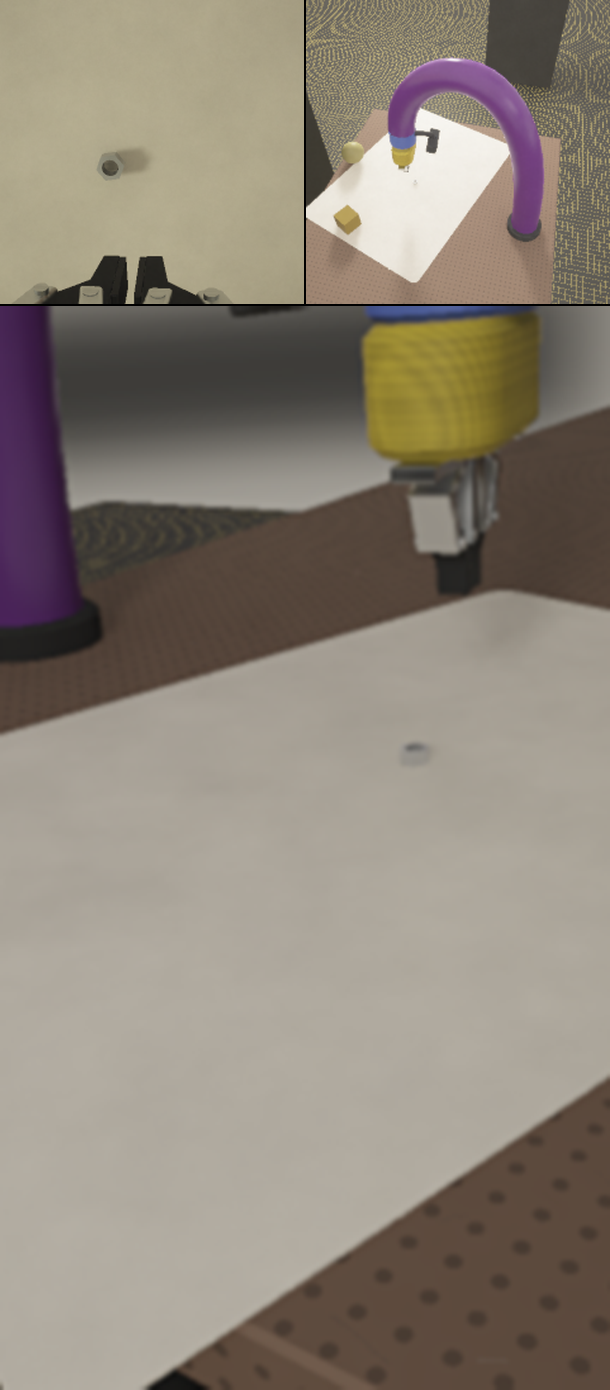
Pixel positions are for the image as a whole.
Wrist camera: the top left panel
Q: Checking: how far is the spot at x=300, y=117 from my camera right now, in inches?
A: about 7.4 in
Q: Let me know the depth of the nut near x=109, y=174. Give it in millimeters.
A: about 195 mm
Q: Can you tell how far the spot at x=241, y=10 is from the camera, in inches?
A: about 6.9 in
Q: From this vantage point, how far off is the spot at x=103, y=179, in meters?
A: about 0.200 m
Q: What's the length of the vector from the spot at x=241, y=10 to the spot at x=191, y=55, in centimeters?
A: about 3.5 cm
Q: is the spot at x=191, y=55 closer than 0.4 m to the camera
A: yes
